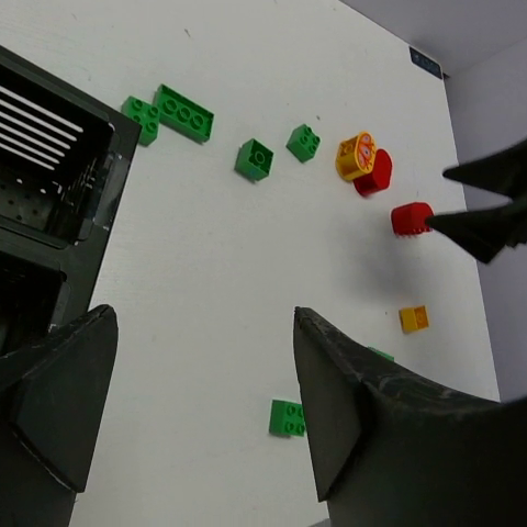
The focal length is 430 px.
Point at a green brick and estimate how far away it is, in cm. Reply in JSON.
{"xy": [287, 418], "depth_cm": 42.8}
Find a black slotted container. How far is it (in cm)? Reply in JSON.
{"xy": [8, 142], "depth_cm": 28.3}
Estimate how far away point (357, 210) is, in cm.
58.6
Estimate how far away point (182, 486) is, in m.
0.372
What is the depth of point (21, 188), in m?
0.315
